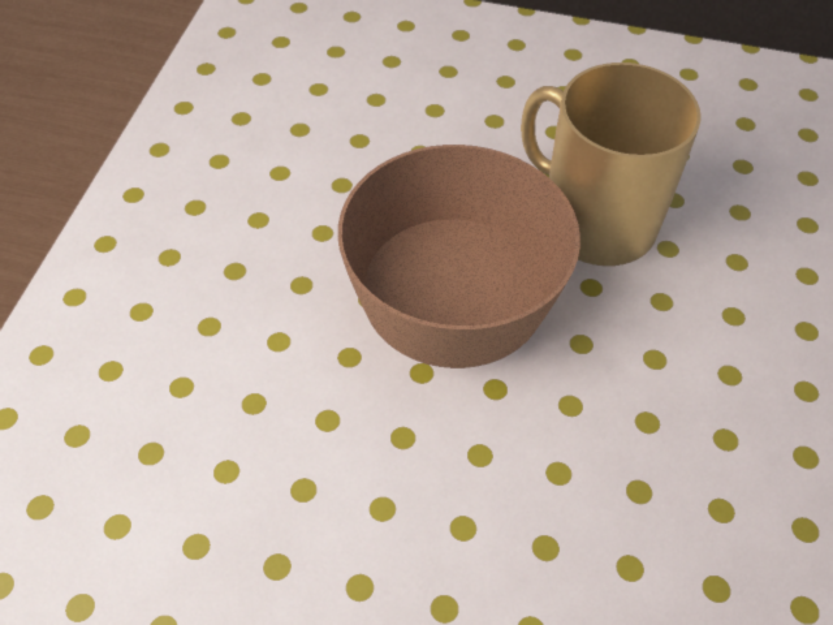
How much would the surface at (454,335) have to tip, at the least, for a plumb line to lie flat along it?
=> Approx. 9 degrees.
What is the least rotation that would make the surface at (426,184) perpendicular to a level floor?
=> Approx. 12 degrees.
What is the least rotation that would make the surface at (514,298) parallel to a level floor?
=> Approx. 0 degrees.
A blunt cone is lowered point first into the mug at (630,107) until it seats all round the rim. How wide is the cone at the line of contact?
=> Approx. 8.1 centimetres.
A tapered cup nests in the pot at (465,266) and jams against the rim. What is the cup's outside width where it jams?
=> Approx. 14.3 centimetres.
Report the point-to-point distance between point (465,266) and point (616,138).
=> Approx. 13.9 centimetres.
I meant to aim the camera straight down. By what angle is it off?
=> Approx. 36 degrees.
